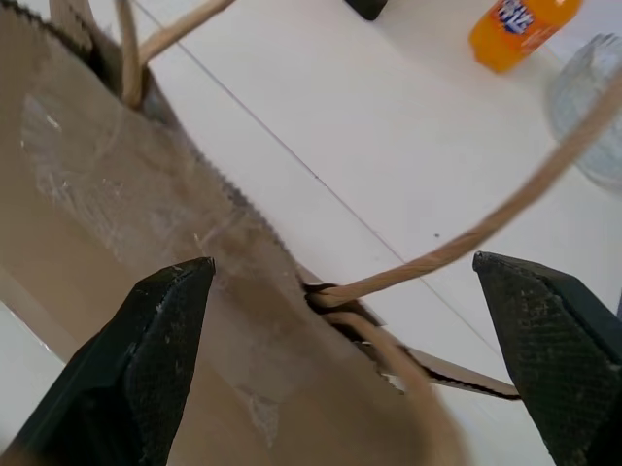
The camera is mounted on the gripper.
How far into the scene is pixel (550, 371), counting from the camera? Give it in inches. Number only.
2.8
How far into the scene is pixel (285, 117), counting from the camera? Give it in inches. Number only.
11.5
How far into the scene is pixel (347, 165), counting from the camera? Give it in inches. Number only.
12.0
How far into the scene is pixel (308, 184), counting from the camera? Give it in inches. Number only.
11.1
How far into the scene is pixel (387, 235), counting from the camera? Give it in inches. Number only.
11.7
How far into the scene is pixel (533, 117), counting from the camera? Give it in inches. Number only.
17.6
